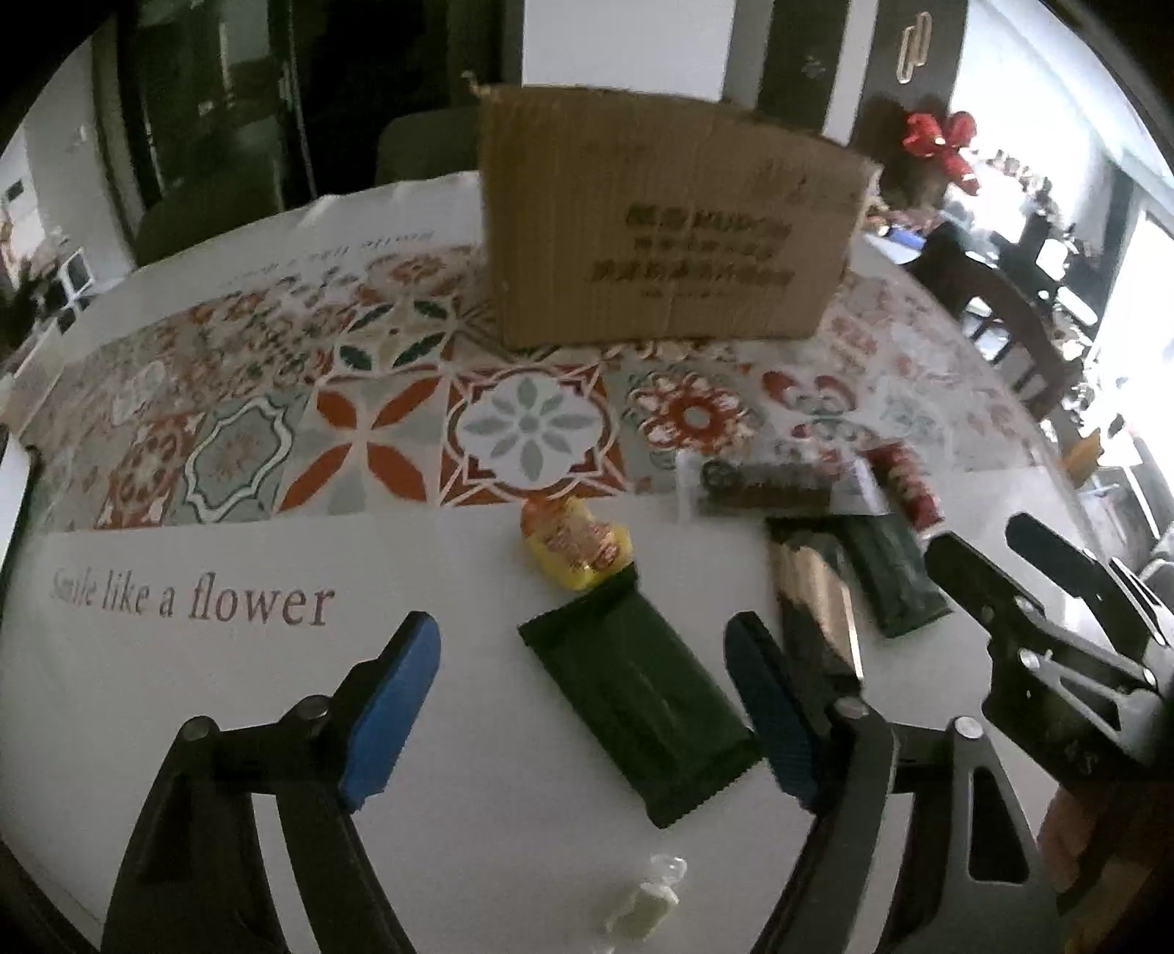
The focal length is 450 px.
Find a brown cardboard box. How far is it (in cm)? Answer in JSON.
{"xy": [661, 243], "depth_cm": 21.2}
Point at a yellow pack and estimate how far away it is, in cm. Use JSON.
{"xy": [577, 544], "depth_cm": 17.2}
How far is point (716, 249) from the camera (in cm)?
22.0
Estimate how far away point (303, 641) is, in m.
0.157
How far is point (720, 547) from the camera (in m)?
0.193
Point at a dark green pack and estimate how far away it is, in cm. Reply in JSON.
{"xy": [639, 698], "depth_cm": 14.7}
